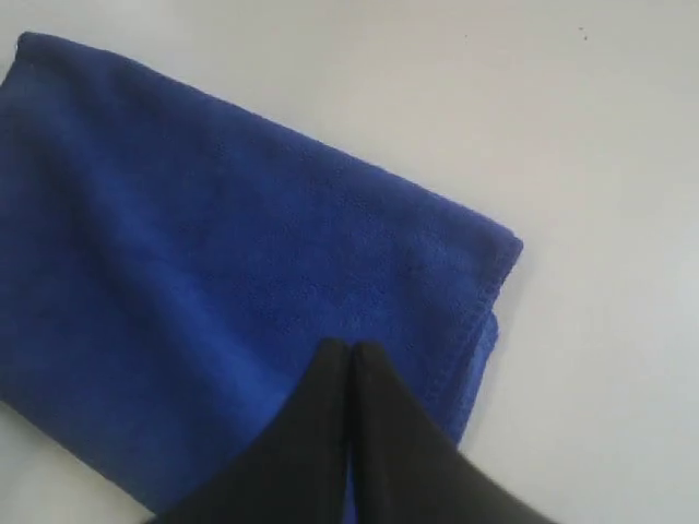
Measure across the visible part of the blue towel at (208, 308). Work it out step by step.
Physical size ≈ 18.4 cm
Endpoints: (129, 492), (286, 129)
Apparent size = sqrt((286 - 129)^2 + (492 - 129)^2) = 395 px
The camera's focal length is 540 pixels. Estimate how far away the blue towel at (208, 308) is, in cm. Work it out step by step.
Distance from the camera = focal length * physical size / apparent size = 540 * 18.4 / 395 = 25.2 cm
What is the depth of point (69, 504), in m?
0.236
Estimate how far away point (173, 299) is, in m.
0.253
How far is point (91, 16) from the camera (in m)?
0.331
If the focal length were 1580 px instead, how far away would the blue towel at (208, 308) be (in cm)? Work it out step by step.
Distance from the camera = focal length * physical size / apparent size = 1580 * 18.4 / 395 = 73.6 cm
